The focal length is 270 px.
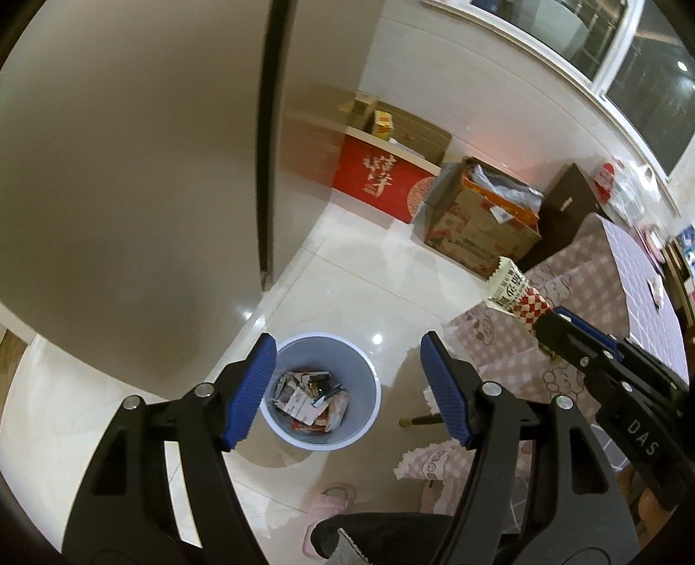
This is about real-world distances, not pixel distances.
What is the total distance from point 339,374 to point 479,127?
103.6cm

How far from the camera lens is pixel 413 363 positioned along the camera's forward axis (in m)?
0.828

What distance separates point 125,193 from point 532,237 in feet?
3.724

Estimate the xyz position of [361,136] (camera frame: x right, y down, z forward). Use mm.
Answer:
(51, -521, 863)

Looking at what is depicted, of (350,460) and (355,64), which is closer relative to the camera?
(355,64)

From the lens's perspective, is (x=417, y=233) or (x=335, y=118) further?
(x=417, y=233)

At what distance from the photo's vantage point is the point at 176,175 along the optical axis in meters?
0.238

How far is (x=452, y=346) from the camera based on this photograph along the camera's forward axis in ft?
1.651

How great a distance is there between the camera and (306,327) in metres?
0.813

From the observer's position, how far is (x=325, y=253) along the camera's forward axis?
38.01 inches

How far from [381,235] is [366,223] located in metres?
0.079

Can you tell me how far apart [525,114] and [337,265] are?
962 mm

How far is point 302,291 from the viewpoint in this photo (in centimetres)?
87.0

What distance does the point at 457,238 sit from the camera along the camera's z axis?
1007mm

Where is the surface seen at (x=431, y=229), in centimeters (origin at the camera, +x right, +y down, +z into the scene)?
(34.1, -21.3, 103.9)

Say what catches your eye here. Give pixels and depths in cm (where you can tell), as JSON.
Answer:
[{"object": "red box", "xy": [382, 182], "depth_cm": 102.4}, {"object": "pale blue trash bin", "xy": [369, 383], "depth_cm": 53.3}, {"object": "wrapper", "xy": [517, 296], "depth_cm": 12.5}, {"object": "tall grey-brown refrigerator", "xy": [130, 174], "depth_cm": 17.3}, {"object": "pink slipper", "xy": [326, 509]}]

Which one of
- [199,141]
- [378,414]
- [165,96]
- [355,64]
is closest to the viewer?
[165,96]

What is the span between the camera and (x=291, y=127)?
0.422 m
